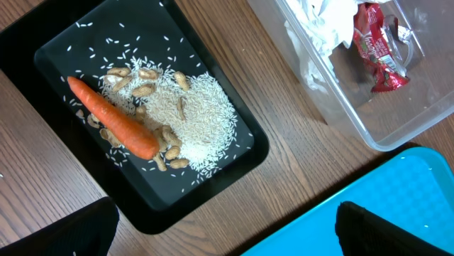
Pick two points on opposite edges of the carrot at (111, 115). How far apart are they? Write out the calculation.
Physical size ~ 13.7 cm
Endpoints: (68, 77), (155, 154)
Apparent size = sqrt((155 - 68)**2 + (154 - 77)**2) = 116 px
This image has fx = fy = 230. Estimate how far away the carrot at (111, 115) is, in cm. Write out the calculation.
Distance = focal length * physical size / apparent size = 230 * 13.7 / 116 = 27.2 cm
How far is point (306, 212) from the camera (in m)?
0.315
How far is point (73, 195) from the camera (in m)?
0.300
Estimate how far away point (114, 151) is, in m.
0.293
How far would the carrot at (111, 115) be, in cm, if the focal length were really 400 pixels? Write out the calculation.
Distance = focal length * physical size / apparent size = 400 * 13.7 / 116 = 47.2 cm
